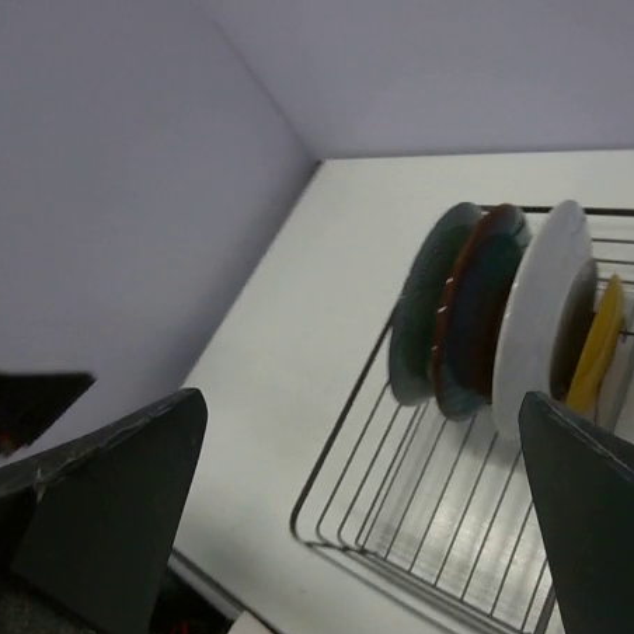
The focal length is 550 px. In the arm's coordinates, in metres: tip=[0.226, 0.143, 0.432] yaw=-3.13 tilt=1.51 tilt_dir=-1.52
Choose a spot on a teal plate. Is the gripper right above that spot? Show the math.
Teal plate: pixel (429, 272)
Where the gripper would land: (627, 620)
Error right in the picture ~ -0.067 m
Error up in the picture ~ 0.245 m
Picture right, in the arm's axes = (cos(yaw), sin(yaw)) = (cos(-3.13), sin(-3.13)) = (-1.000, -0.012)
Picture up, in the arm's axes = (-sin(yaw), cos(yaw)) = (0.012, -1.000)
Move = error right * picture right + error up * picture up = -0.067 * (-1.000, -0.012) + 0.245 * (0.012, -1.000) = (0.070, -0.244) m
New position = tip + move = (0.226, 0.143) + (0.070, -0.244) = (0.296, -0.101) m
Distance to move = sqrt(0.070**2 + (-0.244)**2) = 0.254 m
Lined up (within 0.02 m)? 0.254 >= 0.02, so no
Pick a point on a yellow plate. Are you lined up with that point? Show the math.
Yellow plate: pixel (603, 333)
Where the gripper would land: (627, 620)
Error right in the picture ~ 0.049 m (as if seen from straight overhead; perspective puts the point's pixel left of the landing spot)
Error up in the picture ~ 0.186 m
Picture right, in the arm's axes = (cos(yaw), sin(yaw)) = (cos(-3.13), sin(-3.13)) = (-1.000, -0.012)
Picture up, in the arm's axes = (-sin(yaw), cos(yaw)) = (0.012, -1.000)
Move = error right * picture right + error up * picture up = 0.049 * (-1.000, -0.012) + 0.186 * (0.012, -1.000) = (-0.047, -0.187) m
New position = tip + move = (0.226, 0.143) + (-0.047, -0.187) = (0.179, -0.044) m
Distance to move = sqrt((-0.047)**2 + (-0.187)**2) = 0.193 m
Lined up (within 0.02 m)? 0.193 >= 0.02, so no
